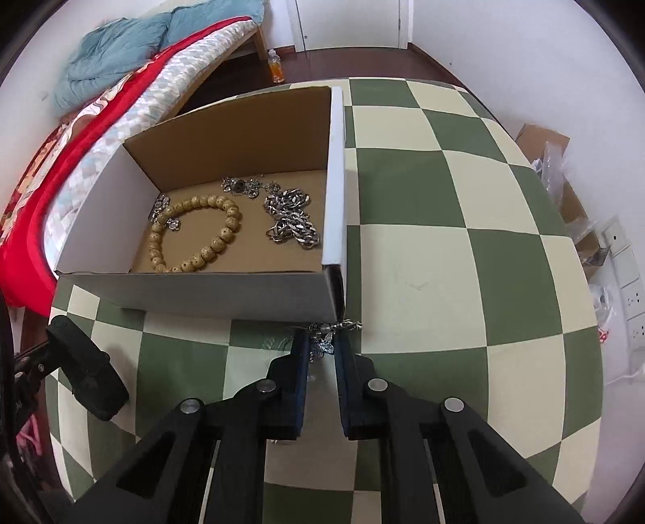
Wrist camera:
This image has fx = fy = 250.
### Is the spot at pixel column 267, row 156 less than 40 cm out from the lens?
Yes.

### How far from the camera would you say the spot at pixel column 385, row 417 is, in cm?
~6.6 cm.

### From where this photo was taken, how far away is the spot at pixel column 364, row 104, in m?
~0.220 m.

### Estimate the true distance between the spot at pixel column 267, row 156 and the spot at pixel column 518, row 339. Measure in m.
~0.215 m.

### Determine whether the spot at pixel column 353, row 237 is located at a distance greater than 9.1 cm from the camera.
Yes.

